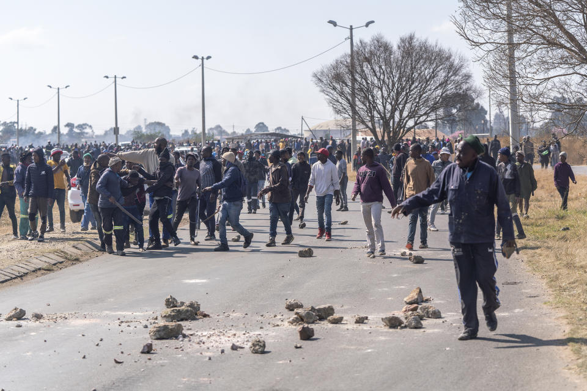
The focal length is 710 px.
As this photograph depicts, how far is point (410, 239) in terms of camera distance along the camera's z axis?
40.8ft

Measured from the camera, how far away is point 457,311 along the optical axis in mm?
7543

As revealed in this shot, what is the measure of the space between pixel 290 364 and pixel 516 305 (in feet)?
10.7

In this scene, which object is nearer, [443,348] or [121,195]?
[443,348]

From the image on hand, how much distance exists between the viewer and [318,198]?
47.0 feet

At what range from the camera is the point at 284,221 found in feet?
44.5

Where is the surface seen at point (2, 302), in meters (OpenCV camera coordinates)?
(-3.72, 1.37, 9.00)

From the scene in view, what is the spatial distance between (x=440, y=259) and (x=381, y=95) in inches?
1525

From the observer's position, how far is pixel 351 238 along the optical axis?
14.4 metres

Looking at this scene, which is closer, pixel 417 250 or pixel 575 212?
pixel 417 250

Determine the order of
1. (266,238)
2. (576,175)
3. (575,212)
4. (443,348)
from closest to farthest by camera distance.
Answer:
1. (443,348)
2. (266,238)
3. (575,212)
4. (576,175)

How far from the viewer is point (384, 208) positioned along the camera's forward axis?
1978cm

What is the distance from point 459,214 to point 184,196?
8.15 m

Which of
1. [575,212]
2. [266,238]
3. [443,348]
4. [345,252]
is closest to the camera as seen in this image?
[443,348]

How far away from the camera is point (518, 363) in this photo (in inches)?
220

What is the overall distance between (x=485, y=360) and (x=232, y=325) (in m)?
2.64

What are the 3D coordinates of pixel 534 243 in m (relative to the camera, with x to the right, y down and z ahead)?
(4.41, 0.88, 12.92)

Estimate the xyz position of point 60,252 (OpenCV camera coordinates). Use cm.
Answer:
(-425, 103, 1287)

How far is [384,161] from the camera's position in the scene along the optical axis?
2555cm

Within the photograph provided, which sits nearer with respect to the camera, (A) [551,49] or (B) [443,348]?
(B) [443,348]

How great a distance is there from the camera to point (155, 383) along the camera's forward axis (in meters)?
5.33

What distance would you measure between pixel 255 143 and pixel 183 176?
5533cm

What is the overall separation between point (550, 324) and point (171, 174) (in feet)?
27.1
